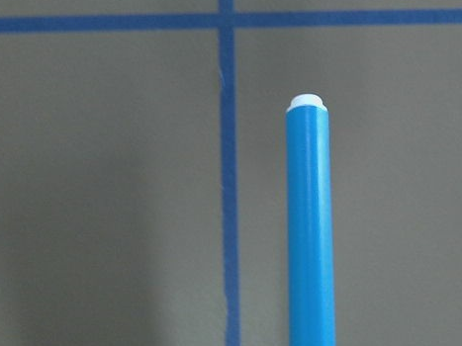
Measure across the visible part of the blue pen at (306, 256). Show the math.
True size ≈ 1.3 cm
Endpoints: (289, 257), (331, 256)
Size in the image = sqrt((331 - 289)^2 + (257 - 256)^2) = 42 px
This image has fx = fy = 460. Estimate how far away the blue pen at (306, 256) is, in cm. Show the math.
Depth = focal length * true size / size in the image = 460 * 1.3 / 42 = 14.2 cm
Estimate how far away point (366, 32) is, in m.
0.299
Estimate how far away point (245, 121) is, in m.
0.295
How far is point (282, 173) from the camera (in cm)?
30.2
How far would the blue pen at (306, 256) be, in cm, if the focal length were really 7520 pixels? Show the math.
Depth = focal length * true size / size in the image = 7520 * 1.3 / 42 = 232.8 cm
